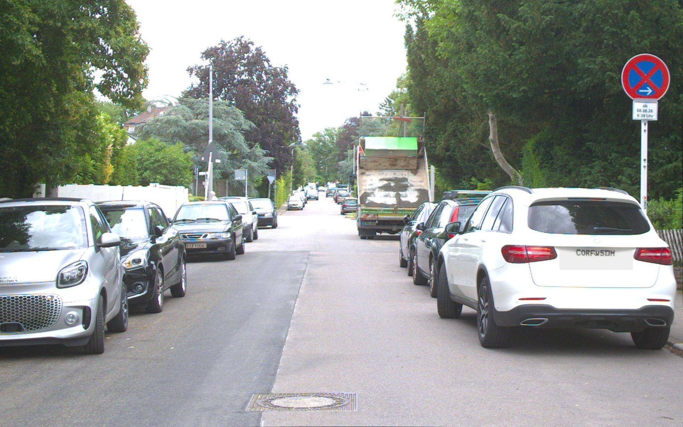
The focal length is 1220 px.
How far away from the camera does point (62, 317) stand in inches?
456

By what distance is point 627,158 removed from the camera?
25.5 meters

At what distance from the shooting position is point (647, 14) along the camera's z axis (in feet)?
79.4

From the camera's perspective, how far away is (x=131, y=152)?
3582 centimetres

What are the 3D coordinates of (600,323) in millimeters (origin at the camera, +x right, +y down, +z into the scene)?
(2463, 1068, 11490)

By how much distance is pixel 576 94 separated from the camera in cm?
2770

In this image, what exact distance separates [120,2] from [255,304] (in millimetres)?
5385

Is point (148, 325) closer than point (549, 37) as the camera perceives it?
Yes

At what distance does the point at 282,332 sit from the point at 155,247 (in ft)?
11.0

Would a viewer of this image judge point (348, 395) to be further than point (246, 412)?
Yes

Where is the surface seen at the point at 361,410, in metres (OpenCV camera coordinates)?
(0.16, 1.40, 8.52)

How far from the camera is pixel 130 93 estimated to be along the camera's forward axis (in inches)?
765

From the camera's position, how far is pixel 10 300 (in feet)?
37.9

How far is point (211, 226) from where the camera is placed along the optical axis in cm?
2833

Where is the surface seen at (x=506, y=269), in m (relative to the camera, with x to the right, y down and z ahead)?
(1.62, 0.59, 11.86)

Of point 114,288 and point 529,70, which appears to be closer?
point 114,288

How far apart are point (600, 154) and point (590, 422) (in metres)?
19.9

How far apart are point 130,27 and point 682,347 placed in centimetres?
1065

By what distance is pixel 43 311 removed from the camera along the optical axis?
11576 mm

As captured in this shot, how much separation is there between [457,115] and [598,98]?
55.8ft

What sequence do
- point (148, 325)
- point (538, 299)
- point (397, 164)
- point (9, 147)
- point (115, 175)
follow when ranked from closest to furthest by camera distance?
point (538, 299) < point (148, 325) < point (9, 147) < point (115, 175) < point (397, 164)

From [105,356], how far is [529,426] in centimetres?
516

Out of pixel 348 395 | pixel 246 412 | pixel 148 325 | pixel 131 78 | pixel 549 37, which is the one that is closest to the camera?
pixel 246 412
